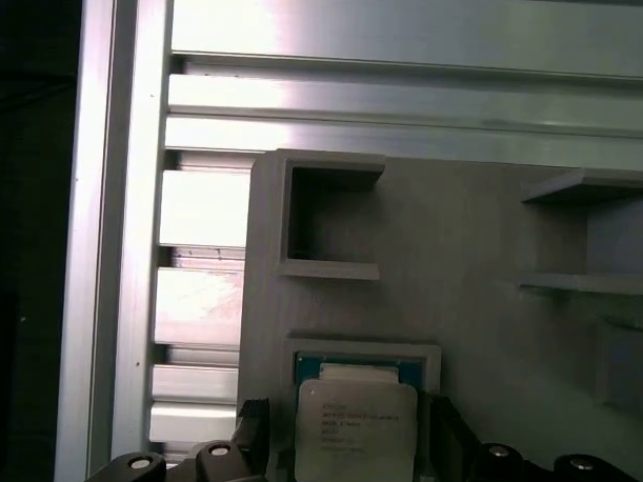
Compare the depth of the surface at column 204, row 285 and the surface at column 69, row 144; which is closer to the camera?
the surface at column 204, row 285
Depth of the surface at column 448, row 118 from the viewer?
0.174 m
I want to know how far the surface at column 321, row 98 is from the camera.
0.174 m
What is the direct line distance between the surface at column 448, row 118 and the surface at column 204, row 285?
0.122 m
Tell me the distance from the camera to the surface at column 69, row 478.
0.167 m
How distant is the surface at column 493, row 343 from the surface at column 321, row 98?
0.121 m
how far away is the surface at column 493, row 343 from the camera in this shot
0.163 m
